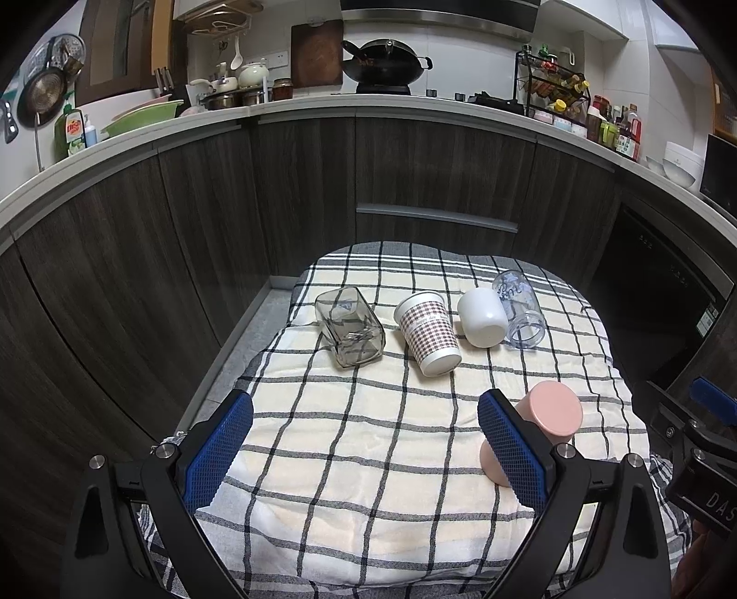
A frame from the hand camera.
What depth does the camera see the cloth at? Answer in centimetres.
The cloth is at a depth of 23.5 cm.
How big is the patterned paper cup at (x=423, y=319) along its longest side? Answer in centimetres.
A ruler laid along the patterned paper cup at (x=423, y=319) would read about 10.6 cm.
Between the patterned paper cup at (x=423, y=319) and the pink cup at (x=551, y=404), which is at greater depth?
Of the patterned paper cup at (x=423, y=319) and the pink cup at (x=551, y=404), the camera is farther from the patterned paper cup.
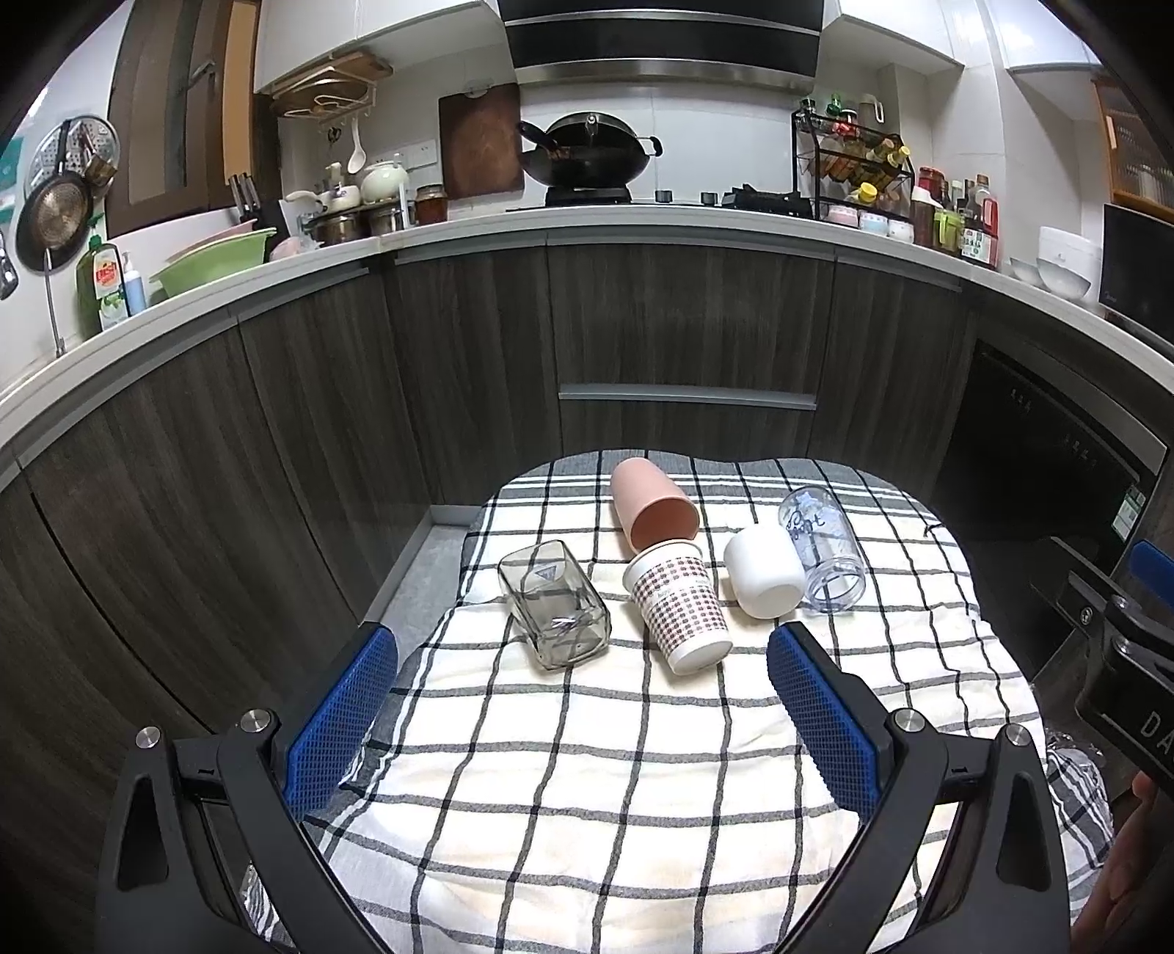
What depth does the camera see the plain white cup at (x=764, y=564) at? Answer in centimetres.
The plain white cup at (x=764, y=564) is at a depth of 35.3 cm.
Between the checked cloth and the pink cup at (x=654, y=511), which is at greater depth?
Of the checked cloth and the pink cup at (x=654, y=511), the camera is farther from the pink cup.
